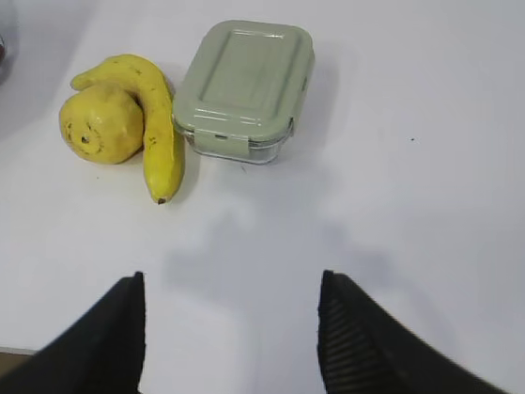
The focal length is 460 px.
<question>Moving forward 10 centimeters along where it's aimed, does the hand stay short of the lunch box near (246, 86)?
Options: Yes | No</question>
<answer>Yes</answer>
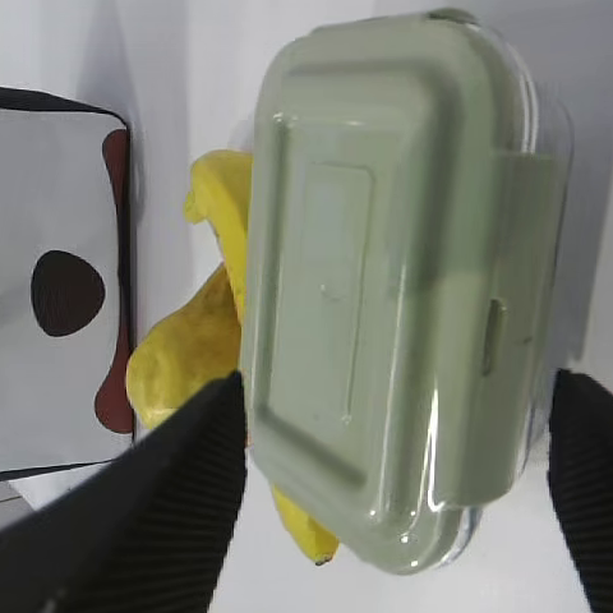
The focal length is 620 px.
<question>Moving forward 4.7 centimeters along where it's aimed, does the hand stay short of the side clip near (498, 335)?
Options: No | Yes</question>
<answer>No</answer>
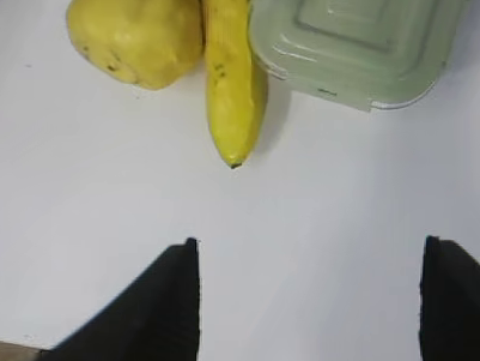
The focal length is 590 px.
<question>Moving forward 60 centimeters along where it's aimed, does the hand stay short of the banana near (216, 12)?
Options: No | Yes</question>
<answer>No</answer>
